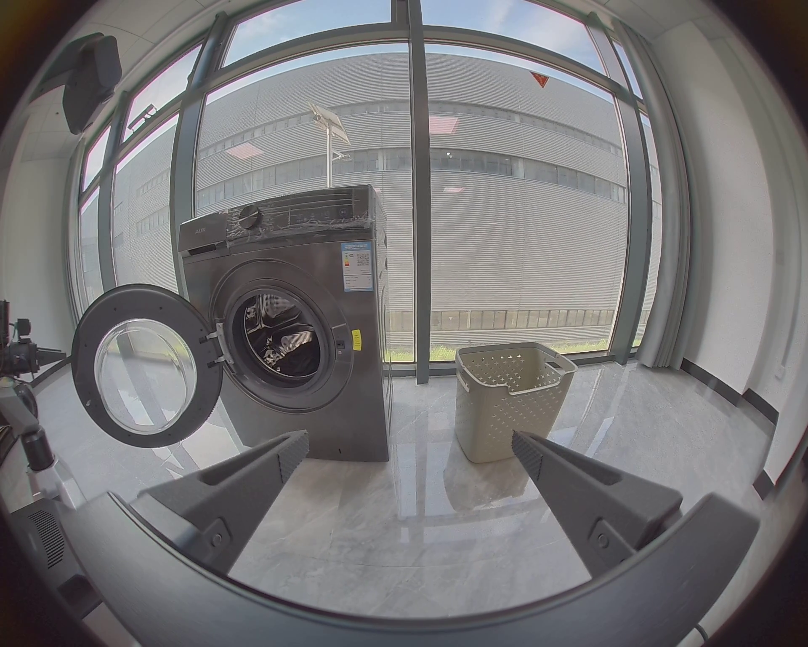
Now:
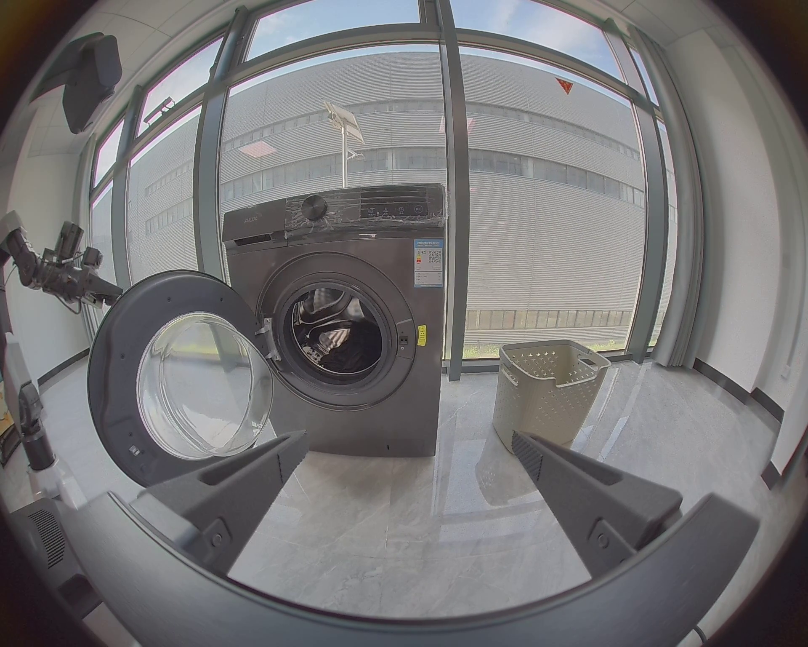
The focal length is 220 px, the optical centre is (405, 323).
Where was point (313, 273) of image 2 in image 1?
[253, 280]
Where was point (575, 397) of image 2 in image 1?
[536, 404]
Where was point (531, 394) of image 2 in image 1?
[482, 401]
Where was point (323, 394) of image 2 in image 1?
[274, 397]
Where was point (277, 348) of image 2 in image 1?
[229, 351]
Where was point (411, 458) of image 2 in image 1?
[364, 462]
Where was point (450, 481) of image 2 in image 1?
[402, 487]
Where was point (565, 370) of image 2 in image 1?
[533, 374]
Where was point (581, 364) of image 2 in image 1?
[548, 368]
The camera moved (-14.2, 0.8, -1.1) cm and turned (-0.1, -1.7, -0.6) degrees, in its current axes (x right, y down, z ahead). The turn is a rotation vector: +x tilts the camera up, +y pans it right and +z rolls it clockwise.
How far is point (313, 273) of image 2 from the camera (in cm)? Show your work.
Match in image 1: (253, 280)
Lens distortion: too large to triangulate
Depth ≈ 50.3 cm
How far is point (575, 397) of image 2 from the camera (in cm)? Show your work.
Match in image 1: (536, 404)
Lens distortion: too large to triangulate
Depth ≈ 58.1 cm
